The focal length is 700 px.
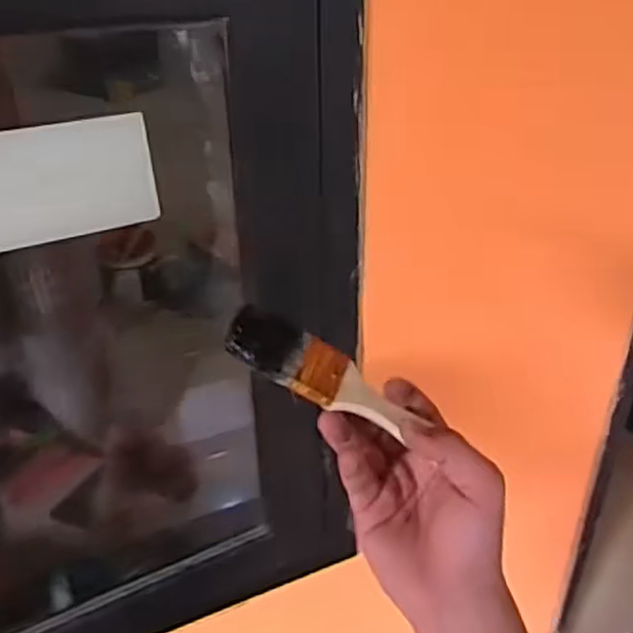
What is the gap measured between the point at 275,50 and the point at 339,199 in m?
0.142

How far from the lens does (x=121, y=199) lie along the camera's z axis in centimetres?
54.9

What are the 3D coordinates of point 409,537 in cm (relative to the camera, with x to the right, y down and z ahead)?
(5.6, 12.0, 41.1)

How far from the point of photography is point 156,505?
66.81 inches

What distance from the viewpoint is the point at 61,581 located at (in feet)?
3.842

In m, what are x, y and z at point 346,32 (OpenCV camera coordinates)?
(0.023, -0.219, 0.521)

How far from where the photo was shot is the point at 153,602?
0.871 meters

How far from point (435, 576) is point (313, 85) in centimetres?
35.5

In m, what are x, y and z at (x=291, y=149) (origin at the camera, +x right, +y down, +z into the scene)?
(-0.017, -0.136, 0.566)

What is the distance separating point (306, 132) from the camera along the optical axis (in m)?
0.561

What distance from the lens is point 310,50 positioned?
1.711 feet

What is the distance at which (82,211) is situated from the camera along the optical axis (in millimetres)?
546

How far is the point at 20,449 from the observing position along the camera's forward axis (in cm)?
147.8

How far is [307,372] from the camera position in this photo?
1.266 feet
